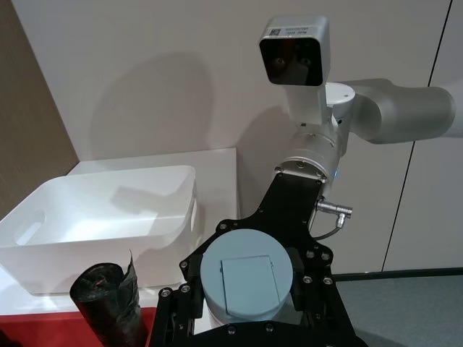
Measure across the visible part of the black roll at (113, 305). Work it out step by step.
True size ≈ 5.2 cm
Opposite edges: (81, 312), (138, 301)
Size in the image = √((138 - 81)² + (312 - 301)²) = 58 px
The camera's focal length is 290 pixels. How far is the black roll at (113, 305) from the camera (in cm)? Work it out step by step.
Depth = focal length · true size / size in the image = 290 · 5.2 / 58 = 26.0 cm
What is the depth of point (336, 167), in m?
0.285
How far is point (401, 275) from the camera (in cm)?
110.1
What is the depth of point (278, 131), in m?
0.789
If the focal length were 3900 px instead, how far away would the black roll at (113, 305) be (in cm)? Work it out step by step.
Depth = focal length · true size / size in the image = 3900 · 5.2 / 58 = 349.7 cm
